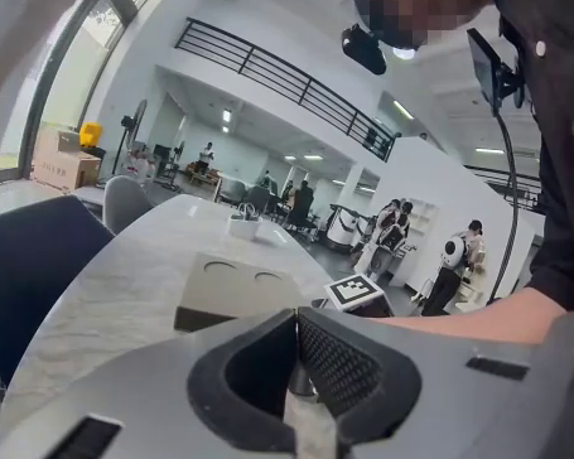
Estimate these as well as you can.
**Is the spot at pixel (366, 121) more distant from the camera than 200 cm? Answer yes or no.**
Yes.

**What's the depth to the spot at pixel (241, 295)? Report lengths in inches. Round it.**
13 in.

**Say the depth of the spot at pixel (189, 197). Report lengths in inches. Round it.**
40 in.

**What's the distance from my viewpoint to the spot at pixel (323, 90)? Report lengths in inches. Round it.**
153 in.

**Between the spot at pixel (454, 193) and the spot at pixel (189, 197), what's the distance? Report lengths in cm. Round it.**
446 cm.

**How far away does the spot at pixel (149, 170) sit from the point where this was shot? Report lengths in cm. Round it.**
327 cm.

